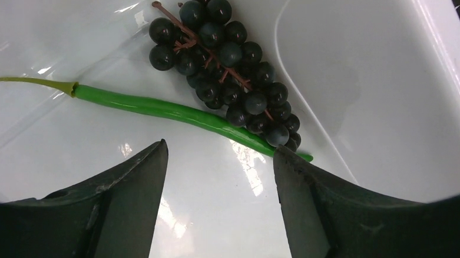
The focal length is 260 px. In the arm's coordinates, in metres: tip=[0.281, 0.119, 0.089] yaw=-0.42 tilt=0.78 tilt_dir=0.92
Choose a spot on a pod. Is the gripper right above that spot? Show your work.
Pod: at (172, 109)
Where the gripper would land: (202, 130)
Error right in the image ~ -0.025 m
Error up in the image ~ 0.019 m
Image right, in the arm's axes = (cos(yaw), sin(yaw)) = (cos(-0.42), sin(-0.42)) = (0.913, -0.408)
Image up, in the arm's axes = (-sin(yaw), cos(yaw)) = (0.408, 0.913)
Move = error right * image right + error up * image up = -0.025 * (0.913, -0.408) + 0.019 * (0.408, 0.913) = (-0.015, 0.028) m
Target = tip + move = (0.281, 0.119) + (-0.015, 0.028) = (0.266, 0.147) m
Length of the move = sqrt((-0.015)**2 + 0.028**2) = 0.032 m
Lined up (within 0.02 m)? 0.032 >= 0.02, so no
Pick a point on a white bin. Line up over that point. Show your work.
White bin: at (389, 81)
Where the gripper would land: (202, 130)
Error right in the image ~ 0.074 m
Error up in the image ~ 0.040 m
Image right, in the arm's axes = (cos(yaw), sin(yaw)) = (cos(-0.42), sin(-0.42)) = (0.913, -0.408)
Image up, in the arm's axes = (-sin(yaw), cos(yaw)) = (0.408, 0.913)
Move = error right * image right + error up * image up = 0.074 * (0.913, -0.408) + 0.040 * (0.408, 0.913) = (0.084, 0.006) m
Target = tip + move = (0.281, 0.119) + (0.084, 0.006) = (0.365, 0.125) m
Length of the move = sqrt(0.084**2 + 0.006**2) = 0.084 m
Lined up before moving (within 0.02 m)? 0.084 >= 0.02, so no
